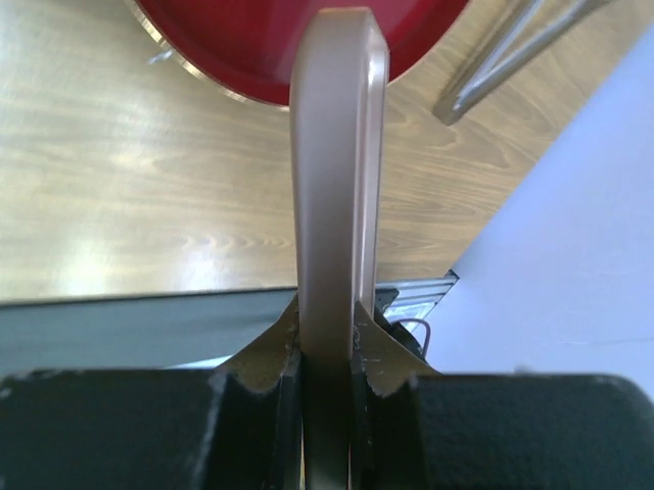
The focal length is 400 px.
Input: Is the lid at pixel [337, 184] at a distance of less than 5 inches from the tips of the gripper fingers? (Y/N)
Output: Y
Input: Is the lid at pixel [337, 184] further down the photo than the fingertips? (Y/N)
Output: N
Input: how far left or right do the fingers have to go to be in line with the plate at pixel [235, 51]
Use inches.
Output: left: 2.4
